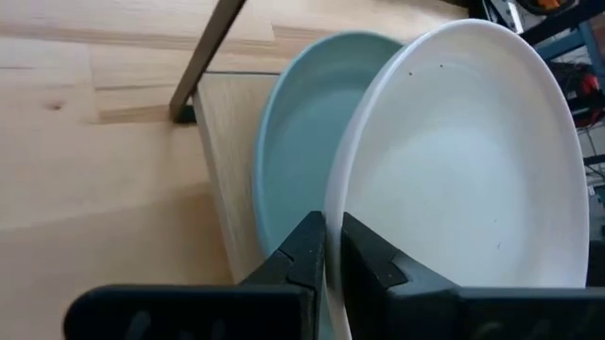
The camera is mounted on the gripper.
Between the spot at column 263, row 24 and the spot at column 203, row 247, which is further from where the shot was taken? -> the spot at column 263, row 24
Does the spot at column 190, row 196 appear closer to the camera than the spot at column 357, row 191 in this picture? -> no
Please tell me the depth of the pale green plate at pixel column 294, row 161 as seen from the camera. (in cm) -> 14.3 cm.
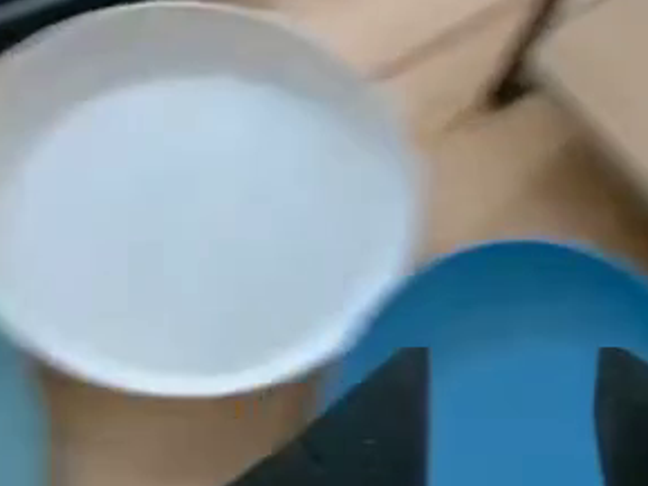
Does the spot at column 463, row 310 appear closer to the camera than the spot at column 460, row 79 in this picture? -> yes
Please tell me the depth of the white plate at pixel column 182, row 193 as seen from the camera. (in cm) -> 33.7 cm.
